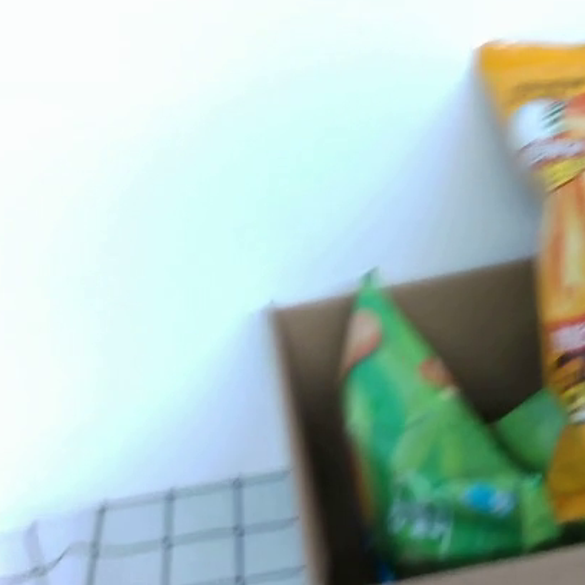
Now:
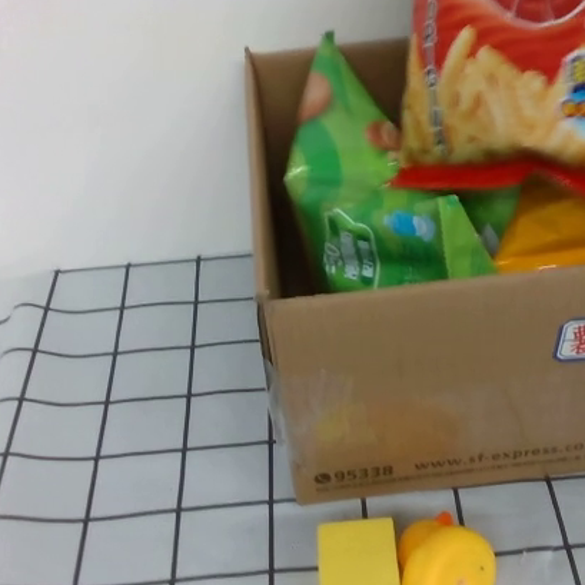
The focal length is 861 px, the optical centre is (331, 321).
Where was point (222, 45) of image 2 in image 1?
[251, 297]
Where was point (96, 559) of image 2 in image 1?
out of view
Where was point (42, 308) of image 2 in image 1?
[91, 546]
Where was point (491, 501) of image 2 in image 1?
out of view
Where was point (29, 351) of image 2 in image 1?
out of view
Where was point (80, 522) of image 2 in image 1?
out of view
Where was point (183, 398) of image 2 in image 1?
out of view
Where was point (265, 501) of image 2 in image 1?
out of view
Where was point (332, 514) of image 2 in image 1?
out of view
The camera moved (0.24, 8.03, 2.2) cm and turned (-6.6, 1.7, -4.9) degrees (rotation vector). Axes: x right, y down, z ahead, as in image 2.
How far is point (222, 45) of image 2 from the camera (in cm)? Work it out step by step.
In image 1: (251, 297)
Lens distortion: small
Corrected for the turn = (251, 297) rotated by (6.6, -1.7, 4.9) degrees = (231, 189)
Parallax in y = 189 - 45 = 144 px
Pixels from centre = 189 - 321 = -132 px
Depth = (focal length * move down - pixels from centre * move ahead) / parallax = (861 * 8.03 - (-132) * 2.2) / 144 = (6913.83 - (-290.4)) / 144 = 7204.23 / 144 = 50.0 cm
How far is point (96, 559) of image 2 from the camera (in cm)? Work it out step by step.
In image 1: out of view, so can't triangulate
Depth ~ 44.7 cm
